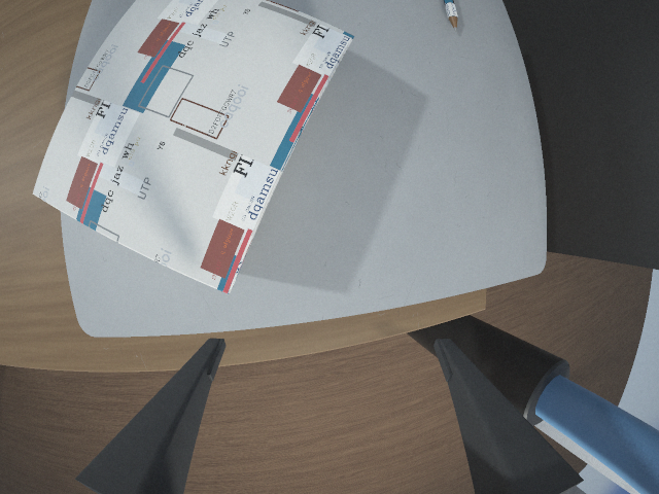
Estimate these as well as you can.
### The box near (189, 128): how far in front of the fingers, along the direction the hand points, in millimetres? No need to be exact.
Approximately 42 mm

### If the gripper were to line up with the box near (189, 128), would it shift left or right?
Left

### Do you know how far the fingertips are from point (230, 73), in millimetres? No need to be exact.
Approximately 122 mm

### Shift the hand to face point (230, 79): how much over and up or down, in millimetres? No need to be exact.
Left by 44 mm / up by 97 mm

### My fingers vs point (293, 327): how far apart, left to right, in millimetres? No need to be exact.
Left by 23 mm

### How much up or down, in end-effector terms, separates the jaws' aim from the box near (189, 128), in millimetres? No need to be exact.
Up by 77 mm

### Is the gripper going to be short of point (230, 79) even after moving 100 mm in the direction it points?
No

